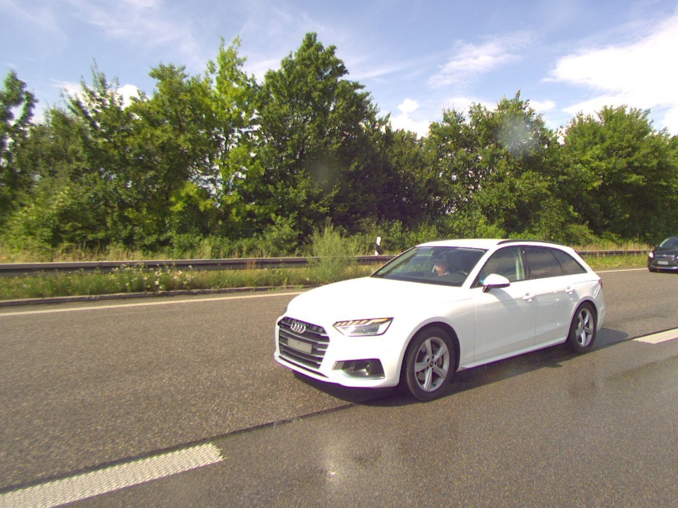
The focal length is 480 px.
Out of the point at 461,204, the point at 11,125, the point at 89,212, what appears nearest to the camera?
the point at 89,212

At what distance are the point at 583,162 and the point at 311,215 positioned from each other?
17.3 m

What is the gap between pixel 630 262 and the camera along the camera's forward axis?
2333 cm

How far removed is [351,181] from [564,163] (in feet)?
49.1

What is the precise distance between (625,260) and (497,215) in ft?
21.8

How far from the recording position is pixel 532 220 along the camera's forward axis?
86.0 feet

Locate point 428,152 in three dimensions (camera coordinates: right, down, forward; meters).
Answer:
(4.55, -4.99, 23.91)

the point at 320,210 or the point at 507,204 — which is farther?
the point at 507,204

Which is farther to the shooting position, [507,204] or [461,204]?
[461,204]

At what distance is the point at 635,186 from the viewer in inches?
1321

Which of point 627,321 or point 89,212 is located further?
point 89,212

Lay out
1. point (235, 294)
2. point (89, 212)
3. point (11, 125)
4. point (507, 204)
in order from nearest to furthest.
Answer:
1. point (235, 294)
2. point (89, 212)
3. point (11, 125)
4. point (507, 204)

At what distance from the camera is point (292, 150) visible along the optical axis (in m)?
19.0

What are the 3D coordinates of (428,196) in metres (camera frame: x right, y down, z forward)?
(4.39, -2.71, 23.20)

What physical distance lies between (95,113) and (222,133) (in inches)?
233

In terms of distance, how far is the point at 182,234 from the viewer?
1563cm

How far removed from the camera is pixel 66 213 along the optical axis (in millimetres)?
14969

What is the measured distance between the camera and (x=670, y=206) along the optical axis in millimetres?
33455

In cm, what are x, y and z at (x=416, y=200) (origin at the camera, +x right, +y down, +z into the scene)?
(381, -249, 2304)

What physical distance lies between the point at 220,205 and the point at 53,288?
23.0 feet

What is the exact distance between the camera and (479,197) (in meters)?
25.7

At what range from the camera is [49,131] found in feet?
54.2

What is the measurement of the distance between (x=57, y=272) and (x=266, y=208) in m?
7.84
